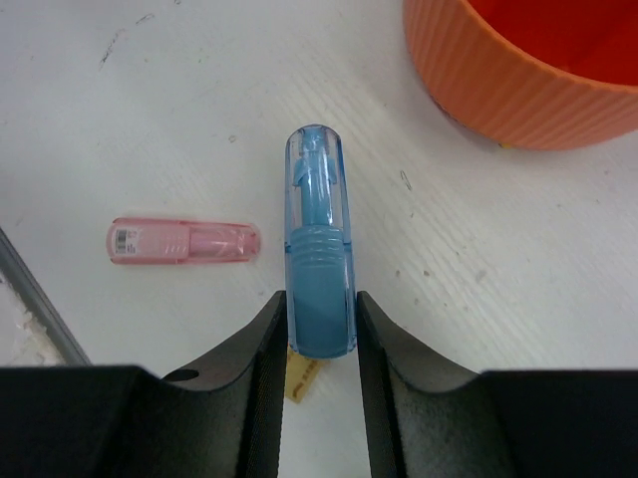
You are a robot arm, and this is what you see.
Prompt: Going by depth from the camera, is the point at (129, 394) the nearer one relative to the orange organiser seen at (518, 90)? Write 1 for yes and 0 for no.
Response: 1

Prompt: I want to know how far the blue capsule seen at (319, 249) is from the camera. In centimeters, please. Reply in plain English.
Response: Seen from the camera, the blue capsule seen at (319, 249) lies at a depth of 13.5 centimeters.

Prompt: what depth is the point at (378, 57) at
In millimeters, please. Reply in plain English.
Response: Measured from the camera, the point at (378, 57) is 223 millimeters away.

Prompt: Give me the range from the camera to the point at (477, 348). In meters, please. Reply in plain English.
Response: In camera coordinates, the point at (477, 348) has a depth of 0.211 meters.

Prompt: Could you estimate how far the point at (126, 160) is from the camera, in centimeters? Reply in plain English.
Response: The depth of the point at (126, 160) is 23.3 centimeters.

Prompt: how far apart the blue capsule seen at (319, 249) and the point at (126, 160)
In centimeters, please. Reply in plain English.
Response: The real-world distance between the blue capsule seen at (319, 249) and the point at (126, 160) is approximately 16.1 centimeters.

